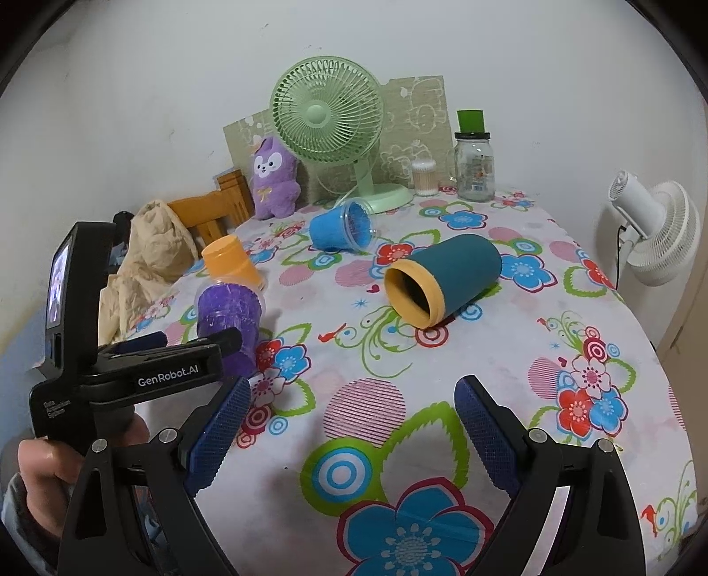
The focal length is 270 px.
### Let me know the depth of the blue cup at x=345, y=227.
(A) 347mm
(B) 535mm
A

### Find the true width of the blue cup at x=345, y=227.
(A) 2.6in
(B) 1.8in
A

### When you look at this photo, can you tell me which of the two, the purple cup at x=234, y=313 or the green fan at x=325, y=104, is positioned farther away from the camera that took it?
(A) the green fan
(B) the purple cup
A

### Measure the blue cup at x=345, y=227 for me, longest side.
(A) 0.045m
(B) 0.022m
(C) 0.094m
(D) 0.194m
C

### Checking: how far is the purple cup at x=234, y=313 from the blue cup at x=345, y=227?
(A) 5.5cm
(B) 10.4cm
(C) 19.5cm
C

